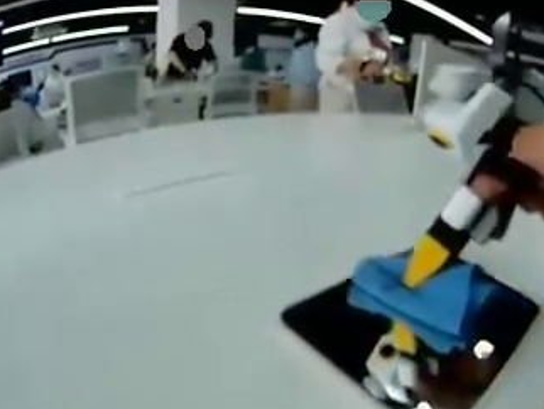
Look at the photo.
Input: Estimate depth: the spot at pixel (x=448, y=10). I need it in centimeters. A rough figure will do. Spell it out.
Output: Four hundred forty-four centimetres.
Input: how far away is the spot at pixel (x=63, y=327) from the camera in this shot
I need it in centimeters. A rough figure will do. Spell it out.
Output: Twenty-six centimetres.
Input: Find the distance between the spot at pixel (x=110, y=164) and the camera. I need it in centimeters. A rough figure will do. Spell it out.
Output: Seventy-four centimetres.
Input: Looking at this photo, what's the depth of the spot at pixel (x=272, y=137) in centimeters? A rough figure will do. Spell it out.
Output: Ninety-six centimetres.
Input: What's the camera depth reading for the spot at pixel (x=269, y=357) in centimeters? A rough figure will do. Spell it out.
Output: Twenty-four centimetres.
Input: Depth order question: does the spot at pixel (x=205, y=294) come after the spot at pixel (x=66, y=352) going away from the camera? Write 1 for yes and 0 for no.
Output: 1
Input: Distance between the spot at pixel (x=110, y=164) and the spot at pixel (x=272, y=137) please
I need it in centimeters. A rough figure will do. Spell it out.
Output: Forty-three centimetres.
